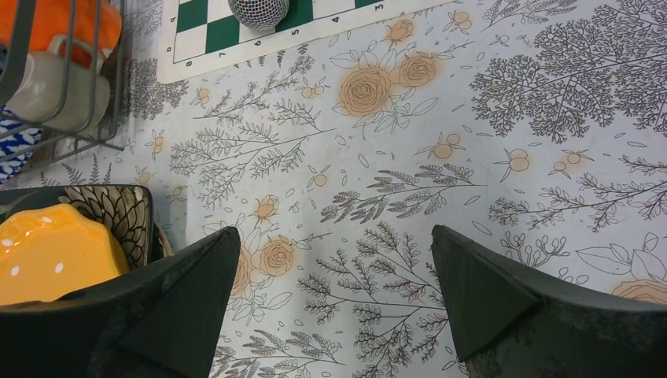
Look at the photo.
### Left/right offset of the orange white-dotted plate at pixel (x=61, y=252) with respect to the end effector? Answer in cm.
Left: 21.4 centimetres.

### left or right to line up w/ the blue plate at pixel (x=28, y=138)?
Left.

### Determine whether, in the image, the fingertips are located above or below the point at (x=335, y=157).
Below.

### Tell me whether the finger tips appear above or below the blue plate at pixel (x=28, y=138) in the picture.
Below.

